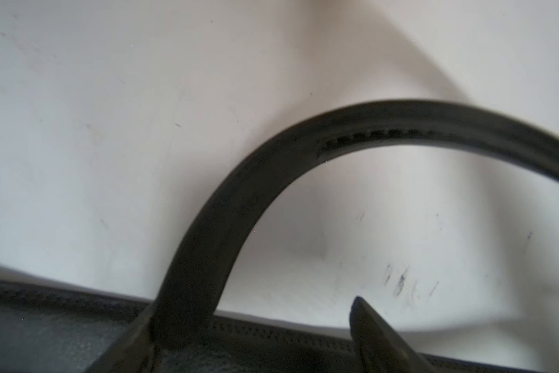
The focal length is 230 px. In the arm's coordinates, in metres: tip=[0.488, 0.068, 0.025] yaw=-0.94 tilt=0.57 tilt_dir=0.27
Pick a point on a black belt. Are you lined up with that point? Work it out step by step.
Black belt: at (214, 225)
Where the gripper would land: (252, 297)
Error right in the picture ≈ -0.017 m
Error up in the picture ≈ 0.032 m
Picture right, in the arm's axes = (cos(yaw), sin(yaw)) = (cos(-0.94), sin(-0.94)) = (0.590, -0.808)
Picture up, in the arm's axes = (-sin(yaw), cos(yaw)) = (0.808, 0.590)
Move = error right · picture right + error up · picture up = -0.017 · (0.590, -0.808) + 0.032 · (0.808, 0.590) = (0.016, 0.033) m
Target = tip + move = (0.488, 0.068) + (0.016, 0.033) = (0.504, 0.101) m
Length of the move = √(0.016² + 0.033²) = 0.037 m
Lined up (within 0.02 m)? 0.037 ≥ 0.02, so no
